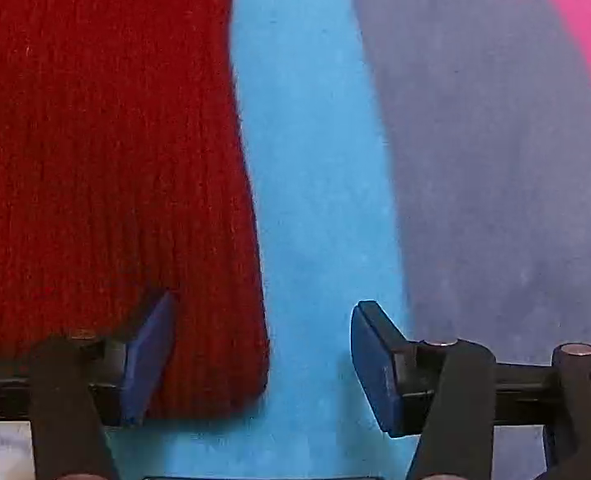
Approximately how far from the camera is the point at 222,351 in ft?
0.499

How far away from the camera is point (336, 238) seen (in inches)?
8.02

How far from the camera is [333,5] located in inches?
10.45

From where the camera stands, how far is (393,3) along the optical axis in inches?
10.84

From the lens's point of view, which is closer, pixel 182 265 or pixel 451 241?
pixel 182 265

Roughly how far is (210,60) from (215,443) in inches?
4.77

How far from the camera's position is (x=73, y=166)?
165 millimetres

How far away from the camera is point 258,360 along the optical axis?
15.6 cm

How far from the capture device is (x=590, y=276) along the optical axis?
21.5 centimetres

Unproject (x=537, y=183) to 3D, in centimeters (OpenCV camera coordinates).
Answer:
(9.7, -2.1, 23.3)

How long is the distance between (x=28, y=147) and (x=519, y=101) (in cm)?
20.1

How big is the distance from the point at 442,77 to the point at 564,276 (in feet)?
0.327

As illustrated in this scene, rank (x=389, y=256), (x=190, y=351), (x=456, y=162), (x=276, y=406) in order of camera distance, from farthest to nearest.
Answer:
(x=456, y=162)
(x=389, y=256)
(x=276, y=406)
(x=190, y=351)

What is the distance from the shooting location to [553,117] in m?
0.256

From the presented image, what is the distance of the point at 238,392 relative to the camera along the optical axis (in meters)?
0.156

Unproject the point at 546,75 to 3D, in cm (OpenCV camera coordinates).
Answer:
(12.1, -7.5, 27.0)

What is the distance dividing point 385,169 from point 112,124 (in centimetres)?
10.0

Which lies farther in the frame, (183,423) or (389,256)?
(389,256)

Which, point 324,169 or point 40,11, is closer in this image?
point 40,11

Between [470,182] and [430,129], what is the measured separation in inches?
1.07

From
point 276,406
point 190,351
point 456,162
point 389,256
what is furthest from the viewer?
point 456,162

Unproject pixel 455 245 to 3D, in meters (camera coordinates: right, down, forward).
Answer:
(0.056, 0.003, 0.211)

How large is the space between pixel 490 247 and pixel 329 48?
0.349 ft
